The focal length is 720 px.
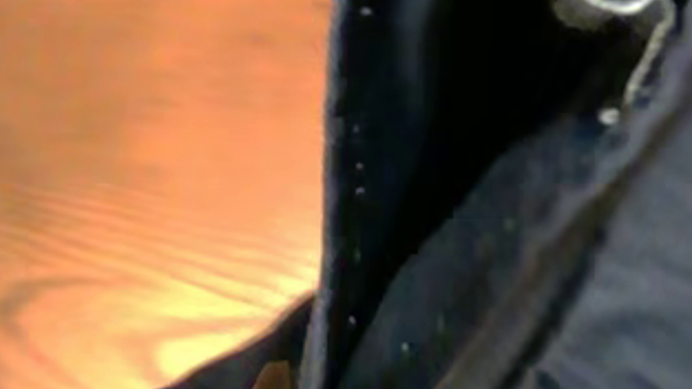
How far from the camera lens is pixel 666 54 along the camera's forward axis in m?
0.297

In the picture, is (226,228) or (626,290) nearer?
(626,290)

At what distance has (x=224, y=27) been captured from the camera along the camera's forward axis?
0.389 metres

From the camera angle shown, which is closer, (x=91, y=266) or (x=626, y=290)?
(x=626, y=290)

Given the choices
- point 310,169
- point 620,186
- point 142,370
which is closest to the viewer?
point 620,186

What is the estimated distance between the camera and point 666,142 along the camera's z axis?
30.3 cm

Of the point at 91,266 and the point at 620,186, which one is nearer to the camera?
the point at 620,186

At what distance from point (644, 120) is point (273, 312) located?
206mm

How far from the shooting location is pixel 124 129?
419 mm

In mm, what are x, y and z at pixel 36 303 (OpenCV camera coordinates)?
(-198, 70, 452)

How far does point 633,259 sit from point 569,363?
5.3 centimetres

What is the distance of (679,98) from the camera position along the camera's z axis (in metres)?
0.298

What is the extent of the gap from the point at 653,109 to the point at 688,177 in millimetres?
32

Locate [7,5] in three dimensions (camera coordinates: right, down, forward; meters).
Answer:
(-0.223, -0.124, 0.453)

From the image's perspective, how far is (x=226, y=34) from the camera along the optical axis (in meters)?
0.388

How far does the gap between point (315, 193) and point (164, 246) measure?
0.101m

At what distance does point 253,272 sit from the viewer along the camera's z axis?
38.9 centimetres

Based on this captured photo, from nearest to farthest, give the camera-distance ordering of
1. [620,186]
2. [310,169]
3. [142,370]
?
1. [620,186]
2. [310,169]
3. [142,370]

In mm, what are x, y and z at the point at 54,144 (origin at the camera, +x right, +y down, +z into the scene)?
(-184, -31, 441)

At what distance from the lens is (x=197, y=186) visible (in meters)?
0.400

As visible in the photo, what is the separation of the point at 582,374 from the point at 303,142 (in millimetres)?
171

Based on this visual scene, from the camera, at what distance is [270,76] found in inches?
14.93

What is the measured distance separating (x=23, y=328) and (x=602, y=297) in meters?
0.352
